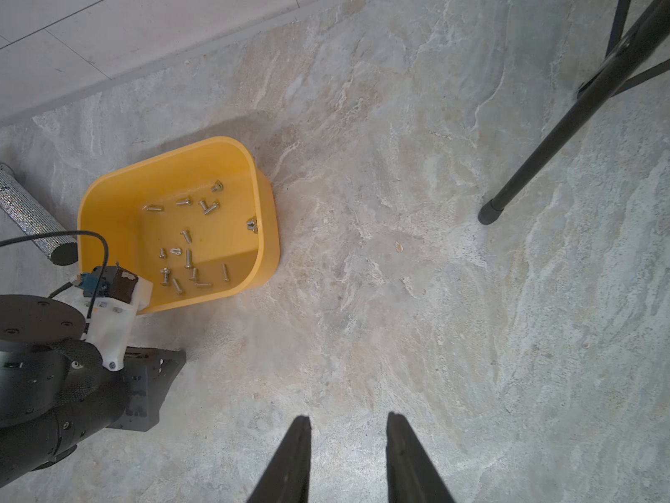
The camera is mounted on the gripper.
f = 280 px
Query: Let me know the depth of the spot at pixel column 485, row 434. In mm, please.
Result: 273 millimetres.
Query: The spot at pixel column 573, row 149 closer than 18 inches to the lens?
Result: Yep.
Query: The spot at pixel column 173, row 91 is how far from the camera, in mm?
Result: 441 millimetres.
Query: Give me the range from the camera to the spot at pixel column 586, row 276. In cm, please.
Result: 26.5 centimetres.
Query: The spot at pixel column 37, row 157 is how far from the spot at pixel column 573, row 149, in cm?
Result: 78.0 centimetres.
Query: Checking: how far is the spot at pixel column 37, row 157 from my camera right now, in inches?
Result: 20.1 inches.
